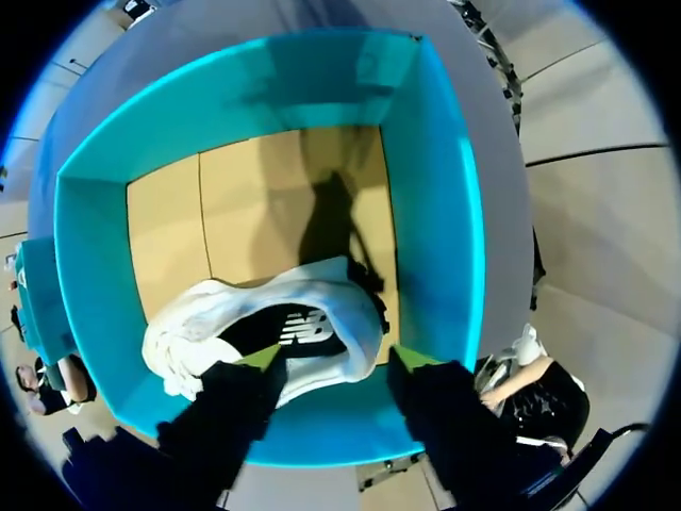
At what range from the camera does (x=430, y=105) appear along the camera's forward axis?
106mm

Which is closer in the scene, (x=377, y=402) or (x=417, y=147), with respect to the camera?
(x=417, y=147)

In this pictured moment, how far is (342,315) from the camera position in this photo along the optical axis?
0.441 ft

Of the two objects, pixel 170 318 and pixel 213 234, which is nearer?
pixel 170 318

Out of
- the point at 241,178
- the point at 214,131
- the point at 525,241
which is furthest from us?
the point at 525,241

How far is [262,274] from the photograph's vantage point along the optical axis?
0.23 m

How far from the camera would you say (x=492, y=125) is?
22.2 centimetres

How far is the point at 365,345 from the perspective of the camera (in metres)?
0.12

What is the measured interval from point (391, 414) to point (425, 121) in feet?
0.78

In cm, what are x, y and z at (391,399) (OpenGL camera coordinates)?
(5.2, -13.7, -18.8)

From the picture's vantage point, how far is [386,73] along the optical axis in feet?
0.40

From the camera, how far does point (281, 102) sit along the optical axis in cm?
15.4

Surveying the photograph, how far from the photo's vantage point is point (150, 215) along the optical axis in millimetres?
216

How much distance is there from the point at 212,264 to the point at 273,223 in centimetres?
8.9

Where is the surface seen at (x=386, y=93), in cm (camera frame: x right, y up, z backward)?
(4.1, 14.4, -15.0)

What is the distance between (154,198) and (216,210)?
106mm

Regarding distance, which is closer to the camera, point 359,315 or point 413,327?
point 359,315

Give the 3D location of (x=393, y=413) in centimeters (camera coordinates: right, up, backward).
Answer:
(5.0, -14.0, -16.7)

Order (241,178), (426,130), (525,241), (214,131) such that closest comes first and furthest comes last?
(426,130) < (214,131) < (241,178) < (525,241)

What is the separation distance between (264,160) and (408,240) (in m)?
0.17

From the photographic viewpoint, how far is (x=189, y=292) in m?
0.21

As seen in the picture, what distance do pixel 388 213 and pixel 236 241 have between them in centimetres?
16.7

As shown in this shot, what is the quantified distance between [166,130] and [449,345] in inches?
11.54
